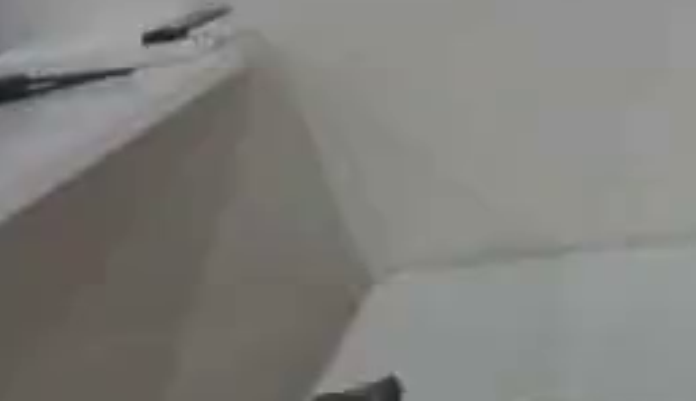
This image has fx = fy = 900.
* **viewer distance to pixel (461, 93):** 68 centimetres.
* **3D dist pixel (14, 166) to pixel (691, 209):** 46 centimetres.
* **pixel (532, 369) z distance from camera:** 55 centimetres.
* **estimated depth of pixel (55, 353):** 88 centimetres.
* **estimated 3D distance, pixel (532, 369) to pixel (201, 364):** 38 centimetres.
* **farther of pixel (201, 364) and pixel (14, 166):** Pixel (201, 364).
